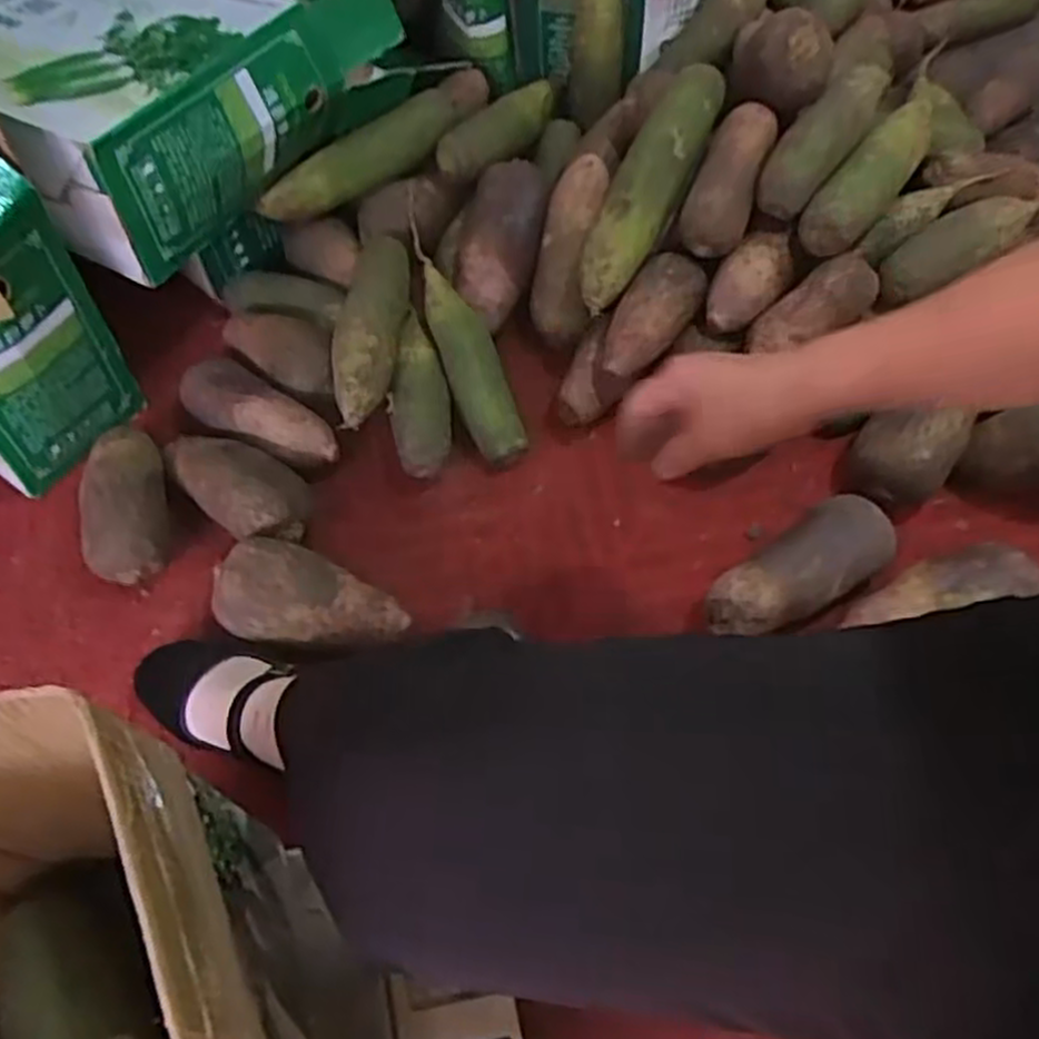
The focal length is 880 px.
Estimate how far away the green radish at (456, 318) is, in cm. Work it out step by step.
Edges: (411, 195), (505, 461)
True size: about 26.8 cm
Apparent size = sqrt((505 - 411)^2 + (461 - 195)^2) = 282 px
Distance = focal length * true size / apparent size = 880 * 26.8 / 282 = 83.6 cm
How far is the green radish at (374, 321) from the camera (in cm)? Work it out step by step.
Edges: (392, 237), (345, 428)
True size: about 18.2 cm
Apparent size = sqrt((392 - 345)^2 + (428 - 237)^2) = 197 px
Distance = focal length * true size / apparent size = 880 * 18.2 / 197 = 81.3 cm
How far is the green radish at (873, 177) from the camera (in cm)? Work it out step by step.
Edges: (932, 107), (807, 252)
True size: about 17.5 cm
Apparent size = sqrt((932 - 807)^2 + (252 - 107)^2) = 191 px
Distance = focal length * true size / apparent size = 880 * 17.5 / 191 = 80.6 cm
